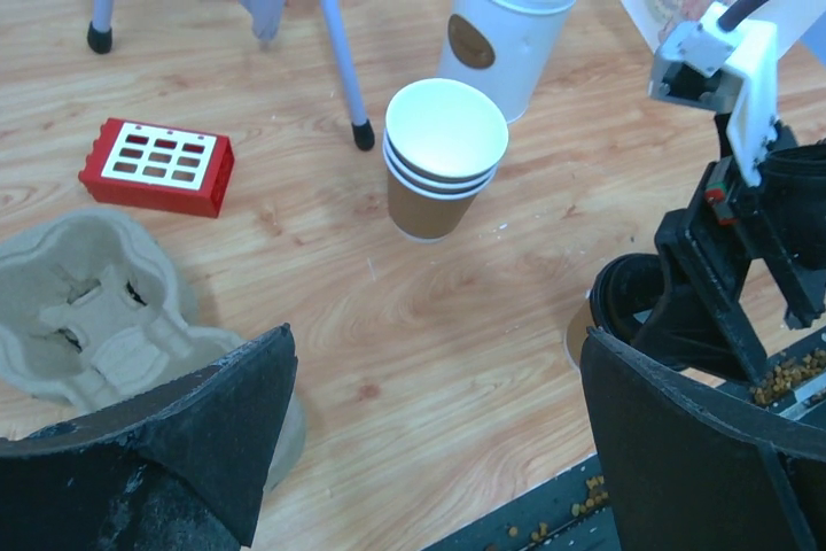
**What gripper opening do I need for the red block?
A: 1.6 cm
B: 14.3 cm
C: 6.8 cm
D: 3.3 cm**
C

**Quick one: depth of the red block?
A: 23.2 cm
B: 39.1 cm
C: 8.2 cm
D: 13.8 cm**
B

